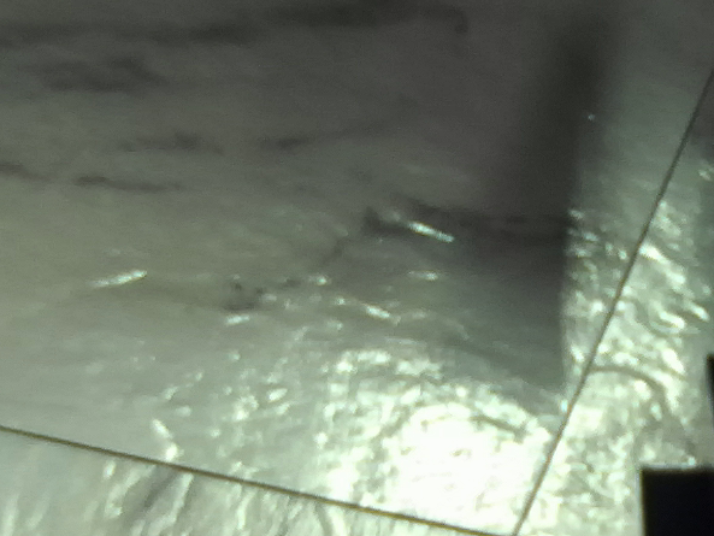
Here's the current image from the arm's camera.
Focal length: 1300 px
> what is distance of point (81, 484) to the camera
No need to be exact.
15cm
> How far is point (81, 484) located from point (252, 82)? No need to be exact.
5cm
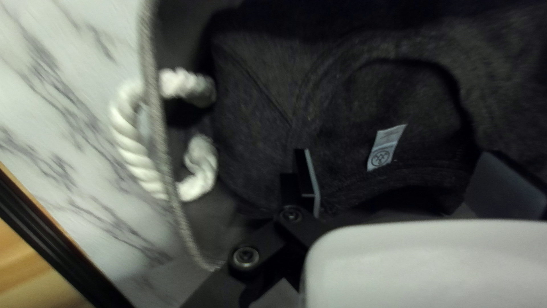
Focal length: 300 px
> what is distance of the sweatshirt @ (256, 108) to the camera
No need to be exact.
19cm
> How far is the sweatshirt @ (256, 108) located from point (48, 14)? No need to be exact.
19cm
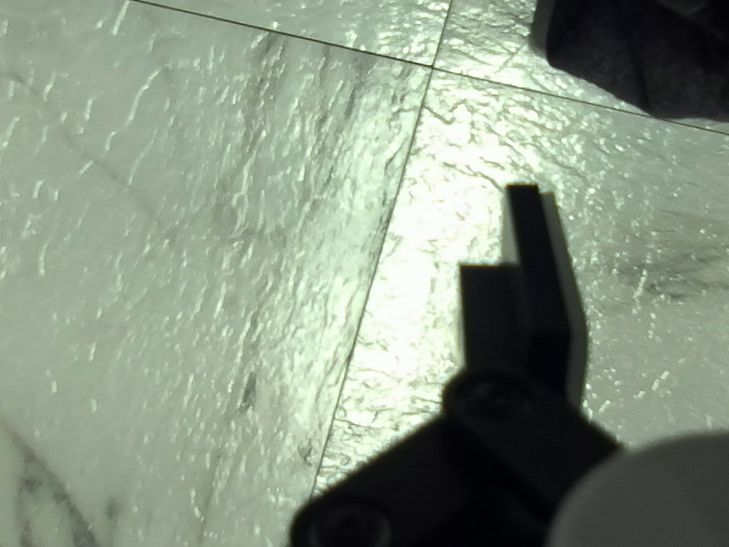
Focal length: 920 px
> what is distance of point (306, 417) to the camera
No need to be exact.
29cm
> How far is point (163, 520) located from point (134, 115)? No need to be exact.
13cm
